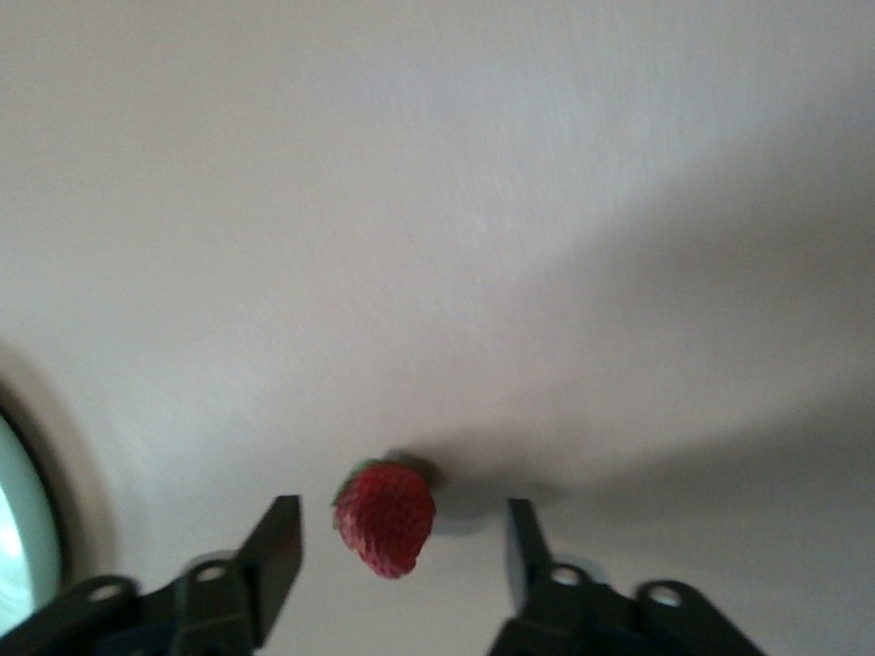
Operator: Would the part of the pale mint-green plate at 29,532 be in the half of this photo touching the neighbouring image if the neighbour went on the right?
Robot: No
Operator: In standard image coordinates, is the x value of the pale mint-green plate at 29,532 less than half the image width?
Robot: Yes
